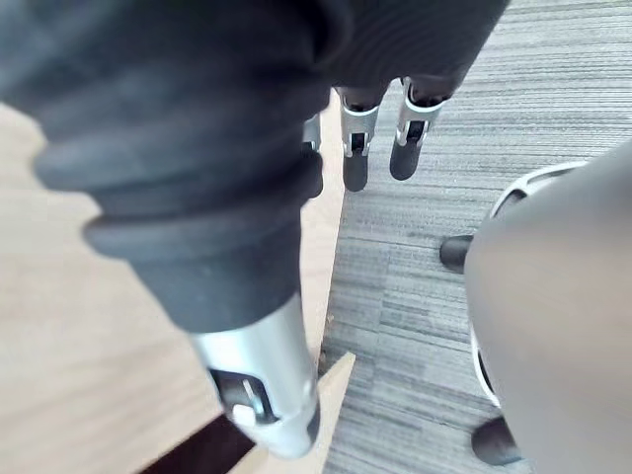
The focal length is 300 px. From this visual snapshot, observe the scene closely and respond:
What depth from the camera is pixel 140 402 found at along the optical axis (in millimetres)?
209

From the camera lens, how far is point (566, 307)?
118mm

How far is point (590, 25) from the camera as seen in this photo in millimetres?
474

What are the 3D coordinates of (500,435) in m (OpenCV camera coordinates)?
(0.322, 0.312, 0.493)

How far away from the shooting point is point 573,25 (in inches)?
19.05

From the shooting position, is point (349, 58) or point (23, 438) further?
point (23, 438)

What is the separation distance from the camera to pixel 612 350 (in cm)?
10.2

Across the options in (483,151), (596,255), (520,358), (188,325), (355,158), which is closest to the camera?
(188,325)

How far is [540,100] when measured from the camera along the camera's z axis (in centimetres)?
50.1

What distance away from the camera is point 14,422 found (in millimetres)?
150

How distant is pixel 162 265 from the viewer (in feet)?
0.166

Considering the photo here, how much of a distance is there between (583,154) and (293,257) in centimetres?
63.1

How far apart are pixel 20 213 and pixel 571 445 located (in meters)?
0.264

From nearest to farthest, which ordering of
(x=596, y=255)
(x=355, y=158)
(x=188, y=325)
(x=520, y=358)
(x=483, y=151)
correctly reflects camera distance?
(x=188, y=325) → (x=596, y=255) → (x=520, y=358) → (x=355, y=158) → (x=483, y=151)

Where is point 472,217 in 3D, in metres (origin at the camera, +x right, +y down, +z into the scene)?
(0.299, -0.056, 0.537)

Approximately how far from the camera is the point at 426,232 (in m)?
0.565

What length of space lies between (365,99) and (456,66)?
1.88 inches

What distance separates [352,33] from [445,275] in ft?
1.832

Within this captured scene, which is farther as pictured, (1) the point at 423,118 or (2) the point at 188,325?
(1) the point at 423,118

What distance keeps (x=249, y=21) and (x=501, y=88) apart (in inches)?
25.56

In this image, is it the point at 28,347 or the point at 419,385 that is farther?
the point at 419,385

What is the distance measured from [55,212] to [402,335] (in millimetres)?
557

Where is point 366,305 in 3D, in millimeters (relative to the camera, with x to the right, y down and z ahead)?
(122, 115, 602)
